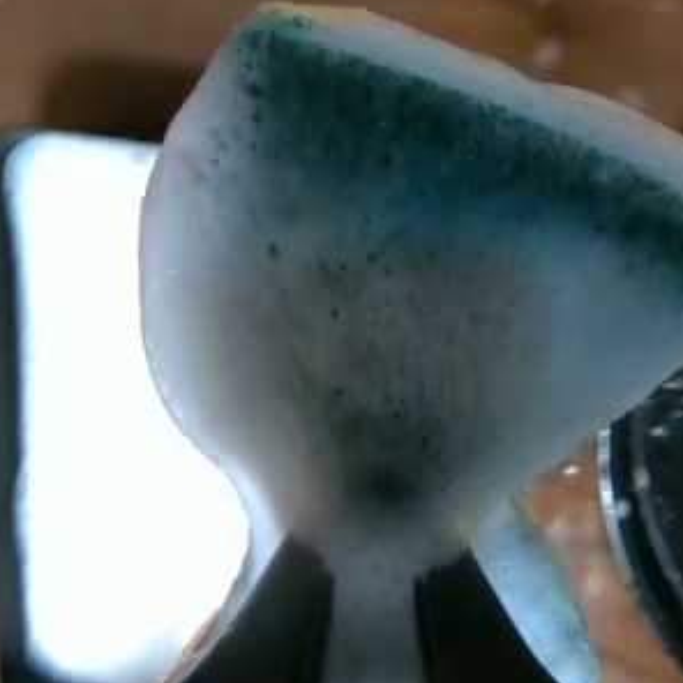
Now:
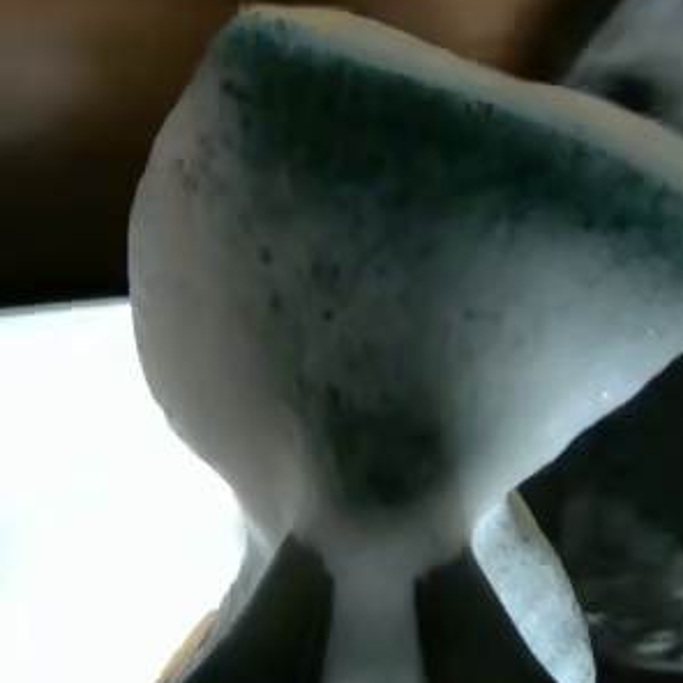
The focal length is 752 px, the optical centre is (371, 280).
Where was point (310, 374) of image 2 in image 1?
moved
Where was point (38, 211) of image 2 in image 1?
hidden
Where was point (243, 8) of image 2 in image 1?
[531, 20]
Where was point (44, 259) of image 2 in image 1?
hidden
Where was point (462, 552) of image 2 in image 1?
on the gripper
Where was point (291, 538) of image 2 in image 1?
on the gripper
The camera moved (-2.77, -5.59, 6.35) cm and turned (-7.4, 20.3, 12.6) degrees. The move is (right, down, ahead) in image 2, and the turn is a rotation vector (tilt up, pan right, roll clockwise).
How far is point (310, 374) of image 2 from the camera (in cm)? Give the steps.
Same point in image 1: it moved, so can't triangulate
Depth ≈ 8.4 cm
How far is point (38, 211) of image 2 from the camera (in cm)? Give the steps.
Same point in image 1: hidden, so can't triangulate
Depth ≈ 18.2 cm
